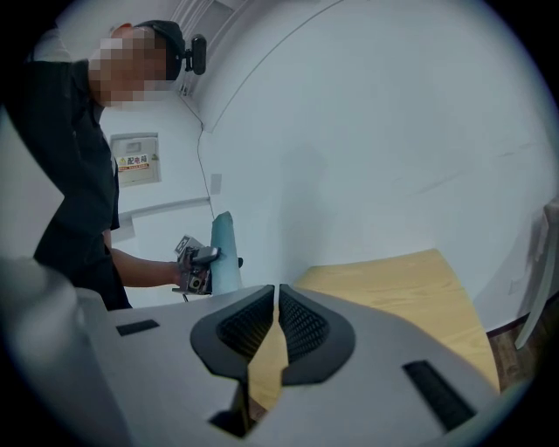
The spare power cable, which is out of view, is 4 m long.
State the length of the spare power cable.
4 m
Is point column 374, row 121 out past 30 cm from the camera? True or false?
True.
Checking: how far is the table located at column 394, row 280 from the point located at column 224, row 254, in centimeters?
52.0 cm.
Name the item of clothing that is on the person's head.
A dark cap
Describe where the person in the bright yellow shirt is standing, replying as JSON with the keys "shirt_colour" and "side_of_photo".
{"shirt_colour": "black, not bright yellow", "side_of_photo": "left"}
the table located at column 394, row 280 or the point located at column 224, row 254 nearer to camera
The point located at column 224, row 254.
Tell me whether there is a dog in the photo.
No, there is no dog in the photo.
